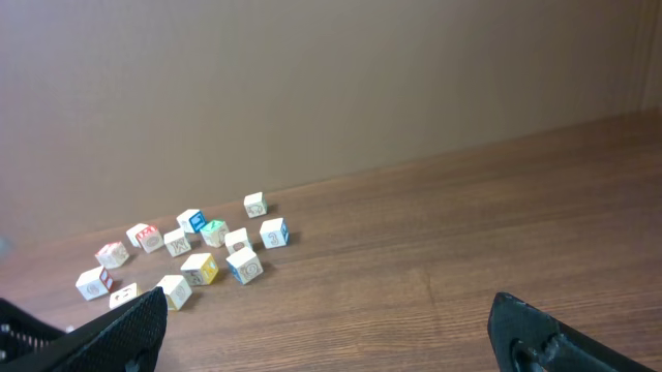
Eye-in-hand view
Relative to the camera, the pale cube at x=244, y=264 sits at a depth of 0.40 metres.
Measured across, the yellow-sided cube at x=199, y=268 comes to 0.05 metres.
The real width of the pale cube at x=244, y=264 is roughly 0.03 metres.
